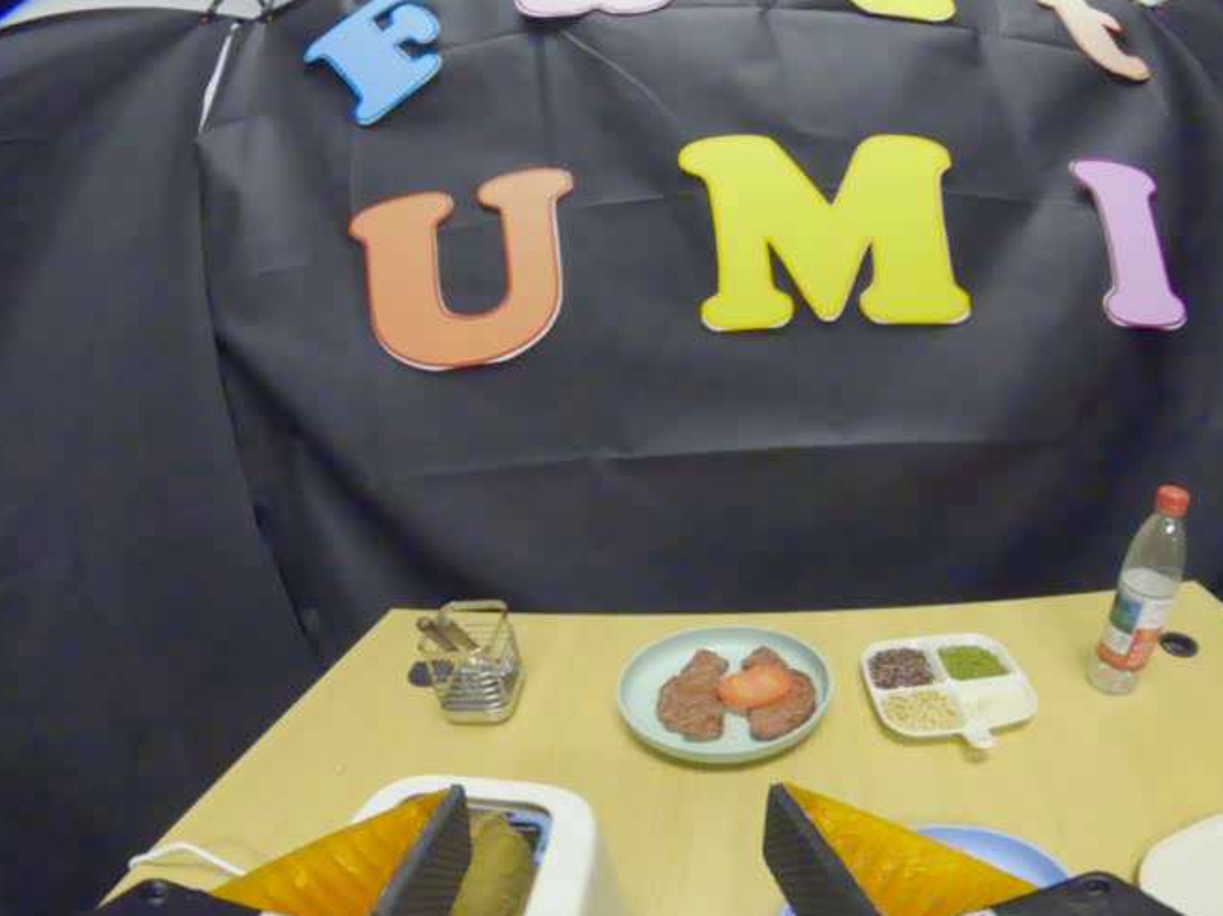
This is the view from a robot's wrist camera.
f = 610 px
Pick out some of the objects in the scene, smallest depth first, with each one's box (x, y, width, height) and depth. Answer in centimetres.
- white divided tray: [860, 633, 178, 116], 46.9 cm
- metal wire basket: [420, 601, 104, 122], 52.5 cm
- brown meat piece: [656, 648, 71, 94], 54.5 cm
- light green plate: [616, 626, 216, 138], 58.3 cm
- yellow letter M: [678, 135, 292, 197], 62.5 cm
- orange letter U: [348, 169, 225, 202], 74.1 cm

